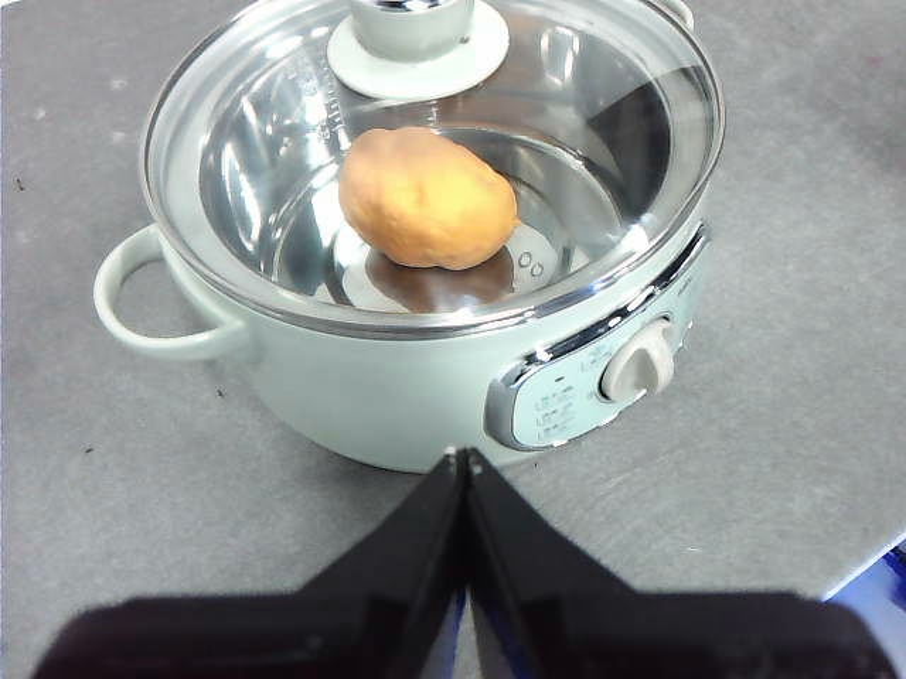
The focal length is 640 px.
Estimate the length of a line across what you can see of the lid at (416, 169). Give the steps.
Real span ≈ 22.3 cm
Opposite edges: (145, 169), (711, 169)
Span in pixels = 711 − 145 = 566 px
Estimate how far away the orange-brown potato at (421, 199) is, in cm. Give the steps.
Real span ≈ 9.0 cm
Opposite edges: (345, 160), (504, 243)
Span in pixels = √((504 − 345)² + (243 − 160)²) = 179 px
Depth = focal length × real span / span in pixels = 640 × 9.0 / 179 = 32.2 cm
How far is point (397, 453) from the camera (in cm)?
27.2
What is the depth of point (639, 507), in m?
0.31
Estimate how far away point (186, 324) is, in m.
0.40
